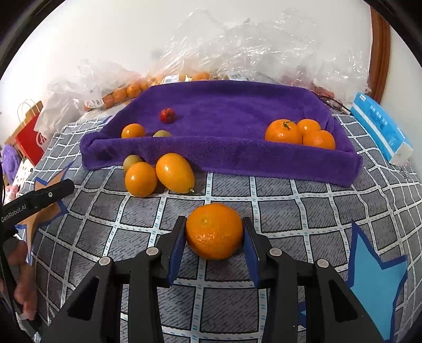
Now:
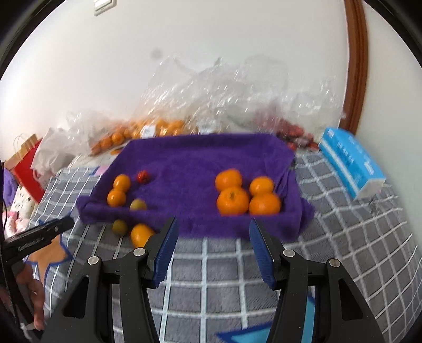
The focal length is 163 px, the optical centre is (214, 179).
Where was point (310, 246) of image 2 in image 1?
[364, 194]
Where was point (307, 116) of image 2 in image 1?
[336, 82]
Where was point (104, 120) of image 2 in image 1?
[120, 70]
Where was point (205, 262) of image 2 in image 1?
[257, 206]
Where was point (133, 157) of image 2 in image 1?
[153, 100]
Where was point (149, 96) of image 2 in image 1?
[174, 46]
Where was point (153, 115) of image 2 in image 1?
[175, 67]
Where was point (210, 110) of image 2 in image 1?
[242, 59]
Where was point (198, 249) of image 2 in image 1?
[245, 190]
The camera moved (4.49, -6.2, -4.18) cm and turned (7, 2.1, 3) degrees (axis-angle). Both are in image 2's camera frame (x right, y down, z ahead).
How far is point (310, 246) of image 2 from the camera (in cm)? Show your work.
In image 1: (364, 194)
Lens distortion: too large to triangulate
Depth by eye: about 17.2 cm
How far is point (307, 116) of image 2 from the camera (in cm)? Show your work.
In image 1: (336, 82)
Lens distortion: too large to triangulate
Depth by eye: about 35.7 cm
